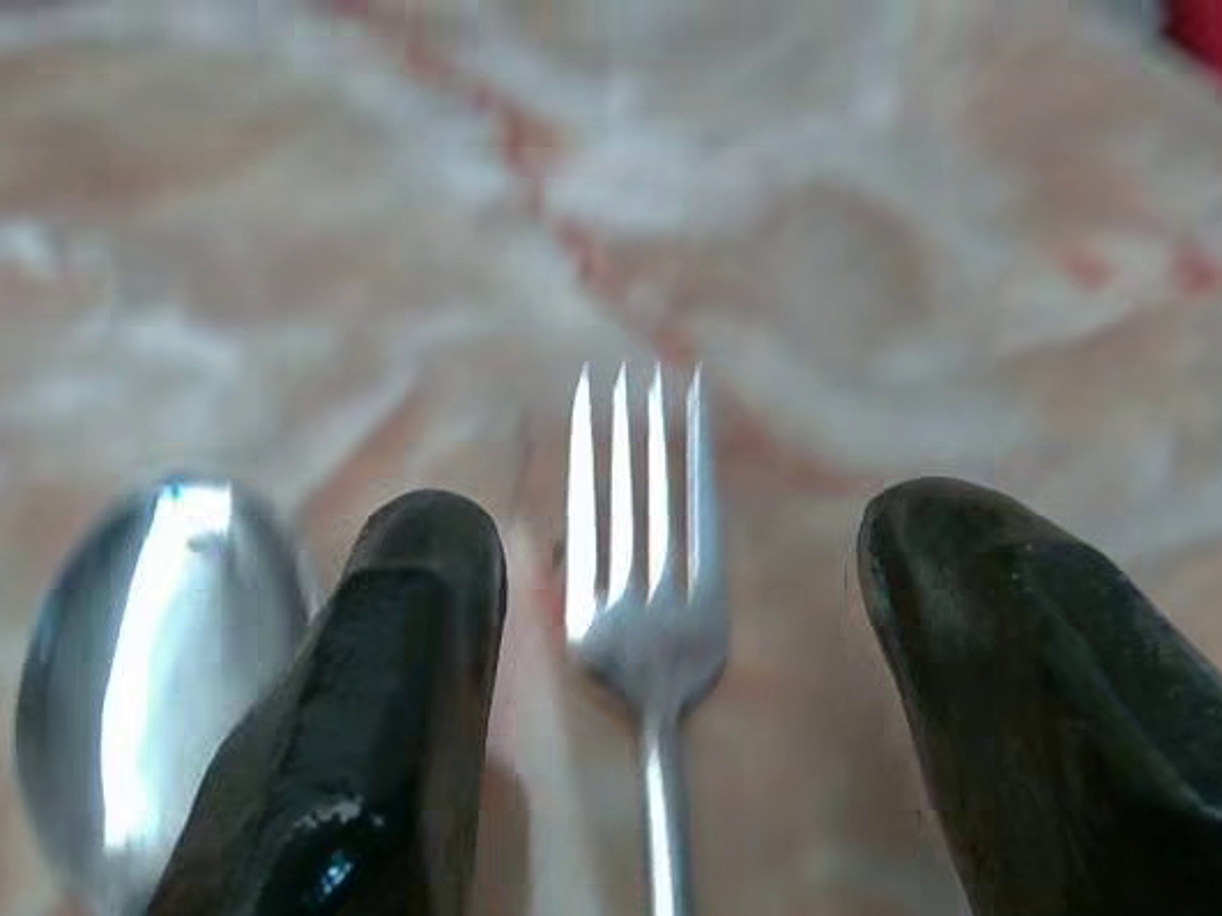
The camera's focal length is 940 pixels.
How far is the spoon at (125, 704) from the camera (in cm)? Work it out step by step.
Actual span ≈ 5.0 cm
Edge pixels: (44, 853), (245, 490)
Apparent span = √((245 - 44)² + (853 - 490)²) = 415 px
Distance from the camera = focal length · actual span / apparent span = 940 · 5.0 / 415 = 11.3 cm
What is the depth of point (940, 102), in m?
0.25
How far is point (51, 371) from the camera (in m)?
0.18
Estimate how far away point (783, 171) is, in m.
0.22
